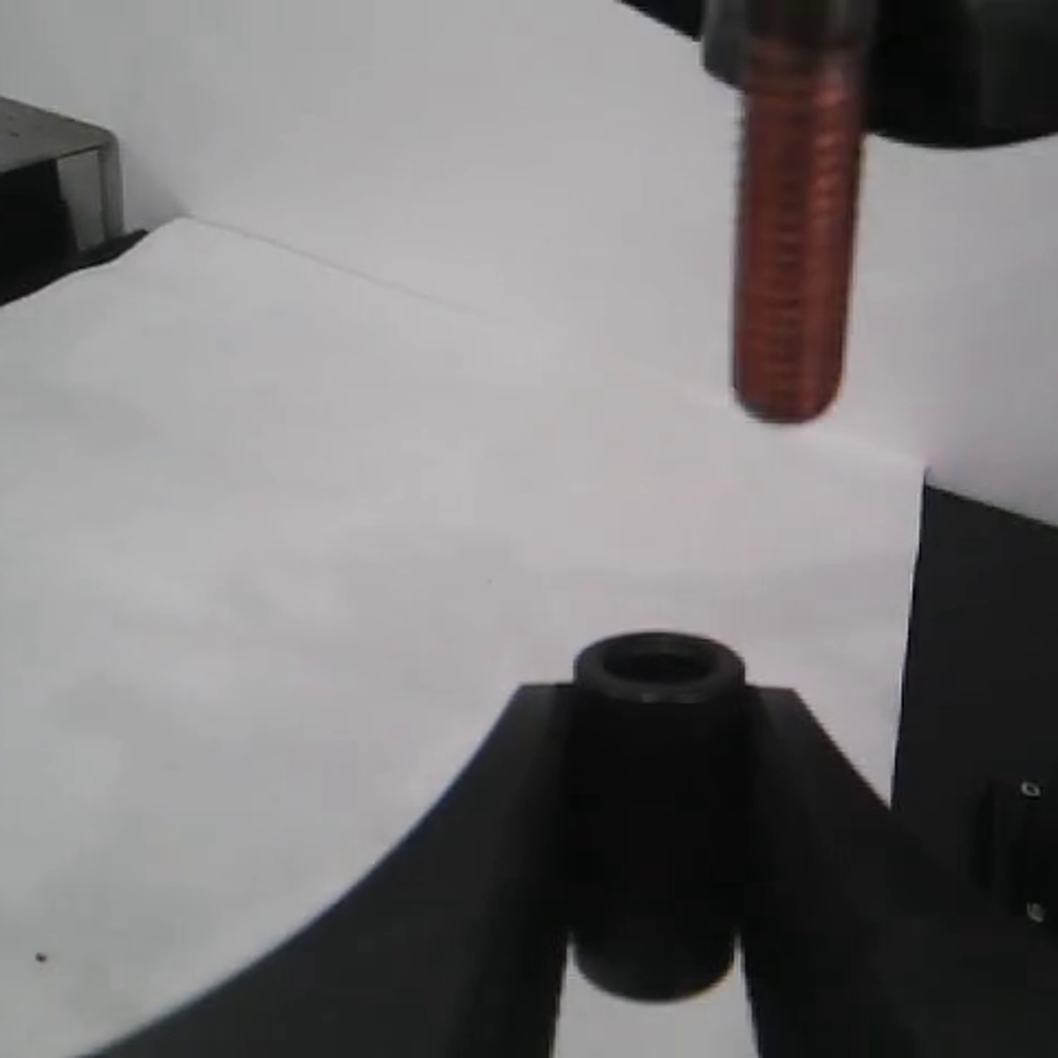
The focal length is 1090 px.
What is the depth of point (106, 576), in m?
0.51
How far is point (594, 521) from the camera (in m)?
0.63
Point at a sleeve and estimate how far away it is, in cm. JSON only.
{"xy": [657, 816], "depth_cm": 10.5}
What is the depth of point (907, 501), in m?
0.73
